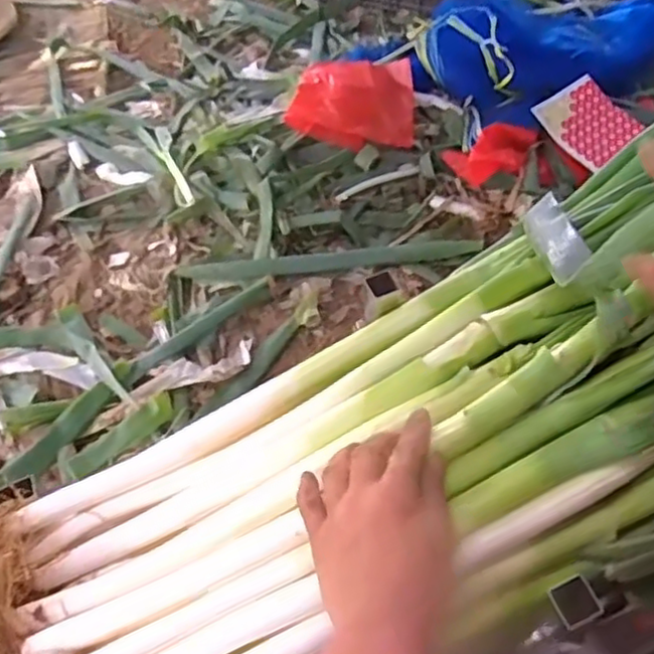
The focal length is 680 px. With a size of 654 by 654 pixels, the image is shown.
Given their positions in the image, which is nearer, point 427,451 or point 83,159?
point 427,451

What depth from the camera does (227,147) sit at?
4.219 feet

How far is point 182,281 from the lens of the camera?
1149 millimetres

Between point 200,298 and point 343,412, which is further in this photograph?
point 200,298

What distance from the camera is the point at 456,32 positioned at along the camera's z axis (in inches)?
51.39

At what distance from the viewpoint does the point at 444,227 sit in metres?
1.22

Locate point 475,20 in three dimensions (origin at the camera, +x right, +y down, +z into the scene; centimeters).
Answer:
(28.9, -59.7, 127.9)

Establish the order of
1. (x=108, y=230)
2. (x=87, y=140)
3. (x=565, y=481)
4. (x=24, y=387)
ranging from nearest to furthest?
(x=565, y=481) → (x=24, y=387) → (x=108, y=230) → (x=87, y=140)

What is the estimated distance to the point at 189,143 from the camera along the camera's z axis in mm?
1315

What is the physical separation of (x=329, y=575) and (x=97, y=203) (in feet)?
3.37

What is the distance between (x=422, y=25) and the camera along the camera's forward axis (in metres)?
1.51

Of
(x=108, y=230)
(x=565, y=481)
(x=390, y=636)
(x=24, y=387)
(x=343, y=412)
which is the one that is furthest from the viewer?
(x=108, y=230)

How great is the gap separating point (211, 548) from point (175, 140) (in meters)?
0.96

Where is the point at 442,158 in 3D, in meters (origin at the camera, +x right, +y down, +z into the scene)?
(0.218, -0.319, 1.262)

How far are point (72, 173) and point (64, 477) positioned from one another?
636 millimetres

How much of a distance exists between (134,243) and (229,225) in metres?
0.17

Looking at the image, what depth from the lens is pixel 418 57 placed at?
1.35 meters

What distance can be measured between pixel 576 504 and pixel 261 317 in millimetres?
718

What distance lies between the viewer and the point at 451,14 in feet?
4.40

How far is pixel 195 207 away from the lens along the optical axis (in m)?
1.21

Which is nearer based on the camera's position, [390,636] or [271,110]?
[390,636]

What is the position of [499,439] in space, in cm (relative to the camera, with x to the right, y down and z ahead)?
(11.6, 7.5, 45.7)

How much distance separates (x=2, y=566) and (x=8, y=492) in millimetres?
68
